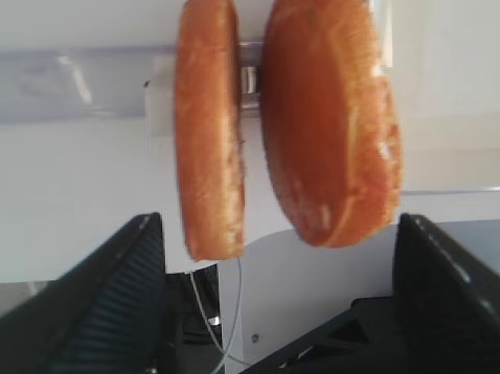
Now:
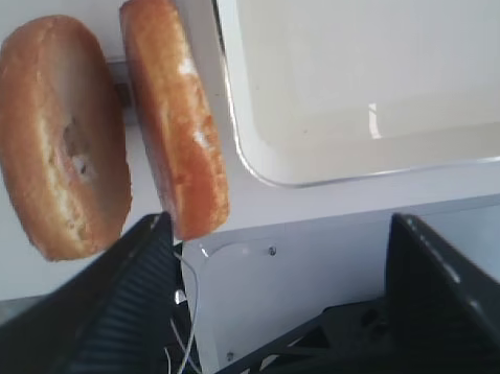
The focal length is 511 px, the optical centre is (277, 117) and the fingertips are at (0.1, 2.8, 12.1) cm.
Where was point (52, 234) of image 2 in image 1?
[211, 236]
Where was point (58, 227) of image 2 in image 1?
[219, 229]
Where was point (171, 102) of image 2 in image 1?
[361, 108]
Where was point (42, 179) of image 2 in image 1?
[218, 179]
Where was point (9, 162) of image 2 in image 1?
[189, 159]
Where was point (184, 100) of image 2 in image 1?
[374, 106]
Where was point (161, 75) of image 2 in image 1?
[354, 76]
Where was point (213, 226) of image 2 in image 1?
[364, 239]
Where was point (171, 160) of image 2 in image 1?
[350, 170]
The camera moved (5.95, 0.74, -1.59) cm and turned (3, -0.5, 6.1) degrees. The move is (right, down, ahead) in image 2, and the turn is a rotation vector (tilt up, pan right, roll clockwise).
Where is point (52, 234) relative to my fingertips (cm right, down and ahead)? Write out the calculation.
Same point in image 1: (211, 236)
Lens distortion: small
Without the rotation = (211, 236) rotated by (-3, 0.5, -6.1) degrees = (229, 271)
Parallax in x = 229 - 52 = 177 px
Pixels from centre = 229 - 277 = -48 px
Depth = (focal length * move right - pixels from centre * move ahead) / parallax = (511 * 5.95 - (-48) * (-1.59)) / 177 = (3040.45 - 76.32) / 177 = 2964.13 / 177 = 16.7 cm
Right of the camera = (x - centre x) * depth / focal length = (52 - 277) * 16.7 / 511 = -7.4 cm
Down from the camera = (y - centre y) * depth / focal length = (234 - 117) * 16.7 / 511 = 3.8 cm
From the fingertips = (right, down, depth) - fingertips = (-7.4, 3.8, 16.7) - (0.1, 2.8, 12.1) = (-7.5, 1.0, 4.6) cm
Is that point where the fingertips would close? no
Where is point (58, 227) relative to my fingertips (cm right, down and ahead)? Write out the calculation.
Same point in image 1: (219, 229)
Lens distortion: small
Without the rotation = (219, 229) rotated by (-3, 0.5, -6.1) degrees = (237, 263)
Parallax in x = 237 - 58 = 179 px
Pixels from centre = 237 - 277 = -40 px
Depth = (focal length * move right - pixels from centre * move ahead) / parallax = (511 * 5.95 - (-40) * (-1.59)) / 179 = (3040.45 - 63.6) / 179 = 2976.85 / 179 = 16.6 cm
Right of the camera = (x - centre x) * depth / focal length = (58 - 277) * 16.6 / 511 = -7.1 cm
Down from the camera = (y - centre y) * depth / focal length = (227 - 117) * 16.6 / 511 = 3.6 cm
From the fingertips = (right, down, depth) - fingertips = (-7.1, 3.6, 16.6) - (0.1, 2.8, 12.1) = (-7.2, 0.8, 4.5) cm
Is that point where the fingertips would close? no
